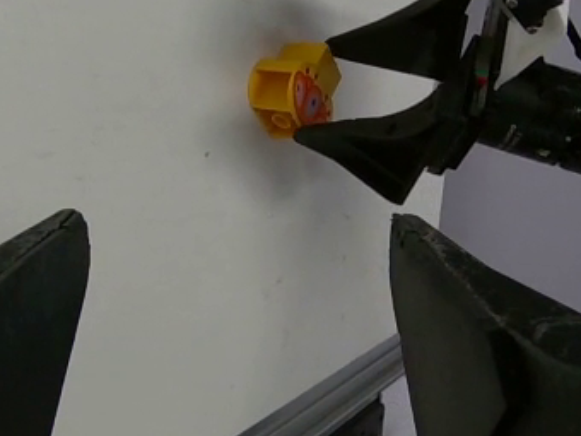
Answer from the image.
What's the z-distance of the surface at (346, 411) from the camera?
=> Maybe 636 mm.
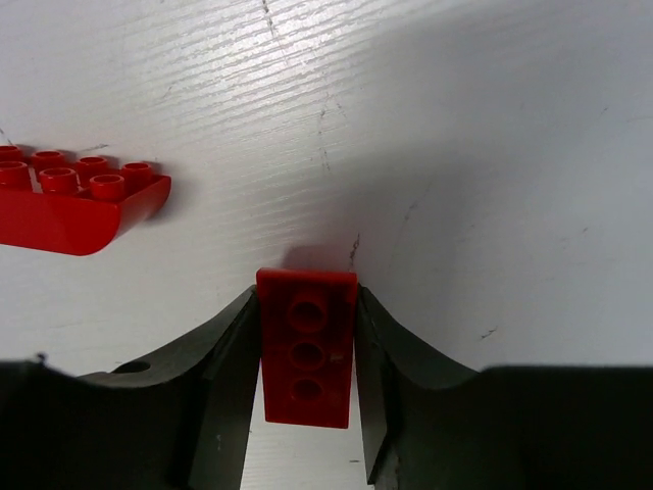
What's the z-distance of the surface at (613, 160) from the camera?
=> Maybe 121 mm.
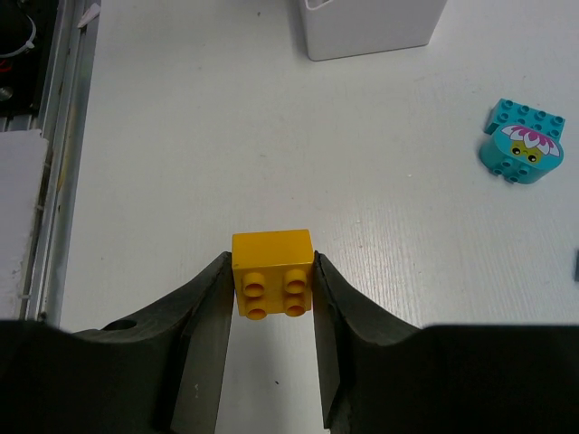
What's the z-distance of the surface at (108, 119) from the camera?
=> Maybe 403 mm.
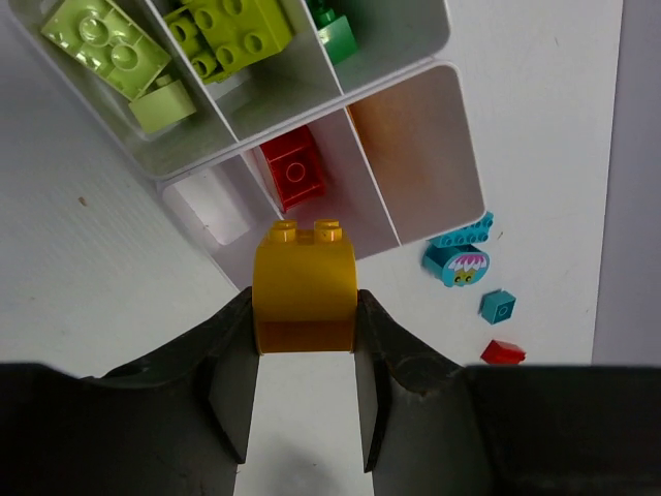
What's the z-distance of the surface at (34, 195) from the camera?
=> Maybe 250 mm.
